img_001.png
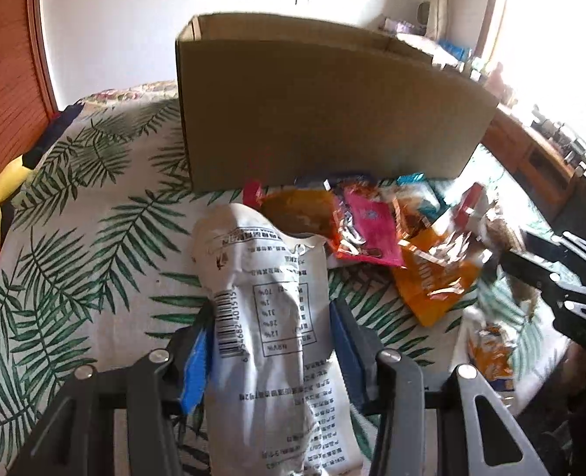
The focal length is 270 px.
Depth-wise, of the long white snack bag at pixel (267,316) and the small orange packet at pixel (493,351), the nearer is the long white snack bag.
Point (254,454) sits 73 mm from the camera.
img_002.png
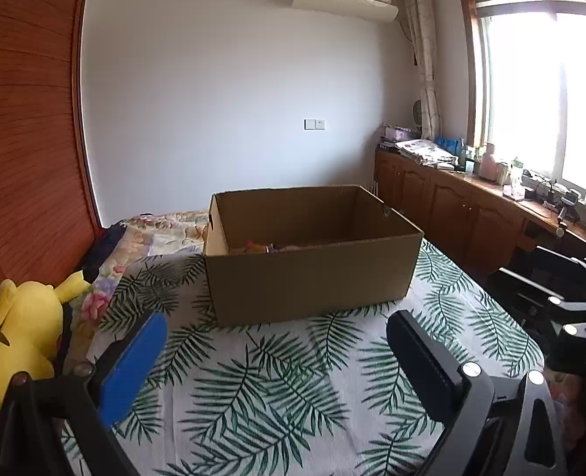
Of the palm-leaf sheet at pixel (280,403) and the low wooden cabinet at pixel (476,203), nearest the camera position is the palm-leaf sheet.
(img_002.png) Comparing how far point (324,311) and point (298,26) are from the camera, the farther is point (298,26).
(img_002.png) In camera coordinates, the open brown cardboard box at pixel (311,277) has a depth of 342 mm.
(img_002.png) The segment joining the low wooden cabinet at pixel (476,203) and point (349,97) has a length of 1365 mm.
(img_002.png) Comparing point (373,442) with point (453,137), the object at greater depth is point (453,137).
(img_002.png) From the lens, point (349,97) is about 2006 mm away.
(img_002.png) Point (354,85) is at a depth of 1964 mm.
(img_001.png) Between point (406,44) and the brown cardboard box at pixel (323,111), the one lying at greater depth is point (406,44).
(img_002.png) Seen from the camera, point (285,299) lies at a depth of 351 mm.
